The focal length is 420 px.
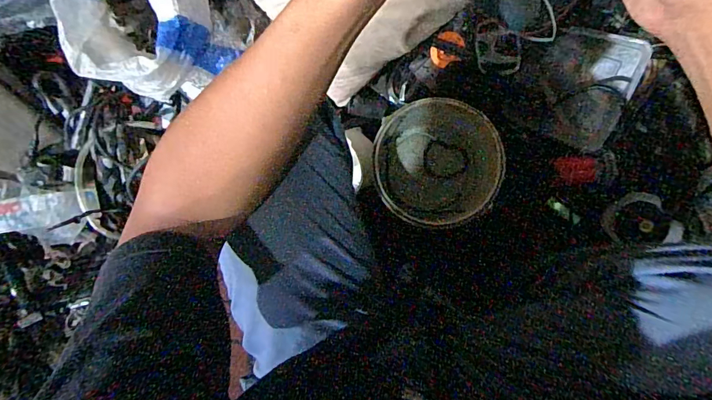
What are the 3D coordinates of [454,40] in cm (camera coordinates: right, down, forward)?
(16.8, -27.0, 70.9)

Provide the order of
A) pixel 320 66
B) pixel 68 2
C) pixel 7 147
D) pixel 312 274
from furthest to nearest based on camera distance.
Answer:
pixel 7 147 → pixel 68 2 → pixel 312 274 → pixel 320 66

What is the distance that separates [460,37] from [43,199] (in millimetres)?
735

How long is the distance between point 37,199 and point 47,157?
70 millimetres

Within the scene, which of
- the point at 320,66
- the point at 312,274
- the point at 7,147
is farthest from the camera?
the point at 7,147

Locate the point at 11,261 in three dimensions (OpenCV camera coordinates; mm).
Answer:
(-628, 111, 761)

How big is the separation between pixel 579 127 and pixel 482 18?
23.7 centimetres

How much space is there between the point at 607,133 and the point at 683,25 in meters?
0.482

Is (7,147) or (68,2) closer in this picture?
(68,2)

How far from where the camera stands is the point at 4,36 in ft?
2.110

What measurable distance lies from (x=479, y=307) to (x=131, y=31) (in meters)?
0.797

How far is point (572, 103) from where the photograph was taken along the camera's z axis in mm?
681

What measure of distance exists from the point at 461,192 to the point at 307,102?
0.505 meters

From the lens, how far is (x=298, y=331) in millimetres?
460

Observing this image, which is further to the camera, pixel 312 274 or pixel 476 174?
pixel 476 174

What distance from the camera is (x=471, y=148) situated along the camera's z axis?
2.390 feet

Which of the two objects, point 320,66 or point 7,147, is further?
point 7,147

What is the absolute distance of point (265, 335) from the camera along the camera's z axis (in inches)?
18.22

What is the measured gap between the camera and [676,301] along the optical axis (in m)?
0.309

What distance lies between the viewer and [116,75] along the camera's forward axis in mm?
621

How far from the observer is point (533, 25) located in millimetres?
662

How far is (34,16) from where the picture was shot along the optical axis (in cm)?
66.2

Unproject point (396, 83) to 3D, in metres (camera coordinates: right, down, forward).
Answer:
(0.070, -0.203, 0.731)
